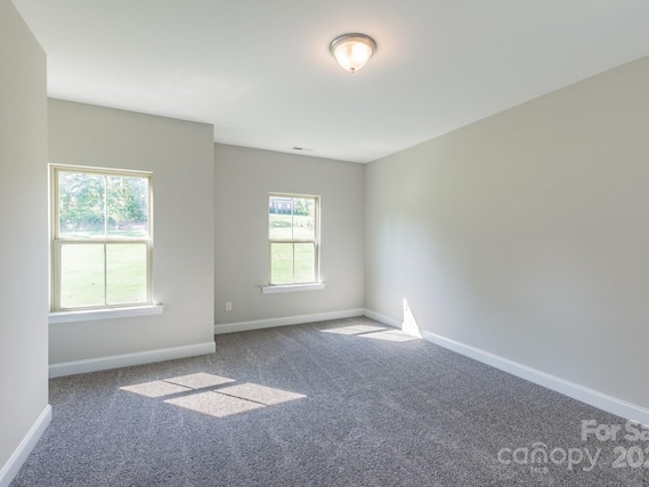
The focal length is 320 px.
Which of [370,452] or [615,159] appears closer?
[370,452]

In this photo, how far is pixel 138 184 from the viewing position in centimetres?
346

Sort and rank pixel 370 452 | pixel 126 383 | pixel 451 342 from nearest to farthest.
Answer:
pixel 370 452 → pixel 126 383 → pixel 451 342

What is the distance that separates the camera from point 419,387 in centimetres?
285

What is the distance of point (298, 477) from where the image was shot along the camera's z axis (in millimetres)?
1774

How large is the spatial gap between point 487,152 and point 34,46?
12.4 feet

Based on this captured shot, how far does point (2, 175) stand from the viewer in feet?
5.84

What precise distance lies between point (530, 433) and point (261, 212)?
12.6ft

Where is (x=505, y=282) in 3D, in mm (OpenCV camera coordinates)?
(1818, 388, 3156)

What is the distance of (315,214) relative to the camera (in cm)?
516

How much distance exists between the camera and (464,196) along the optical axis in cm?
360

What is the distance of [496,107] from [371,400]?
9.68 feet

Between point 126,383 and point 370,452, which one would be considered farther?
point 126,383

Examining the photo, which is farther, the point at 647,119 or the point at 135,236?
the point at 135,236

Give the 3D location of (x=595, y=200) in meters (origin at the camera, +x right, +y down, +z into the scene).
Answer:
(2.14, -0.34, 2.46)

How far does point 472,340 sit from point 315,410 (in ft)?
6.57

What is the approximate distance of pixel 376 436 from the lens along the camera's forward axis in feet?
7.01

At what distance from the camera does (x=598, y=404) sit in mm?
2427

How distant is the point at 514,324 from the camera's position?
3.07 m

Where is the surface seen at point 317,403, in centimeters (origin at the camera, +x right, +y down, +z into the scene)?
(-5, 128, 258)

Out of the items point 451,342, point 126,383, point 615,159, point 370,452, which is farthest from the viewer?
point 451,342

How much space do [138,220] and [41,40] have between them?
1703mm

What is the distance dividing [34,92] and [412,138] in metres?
3.58
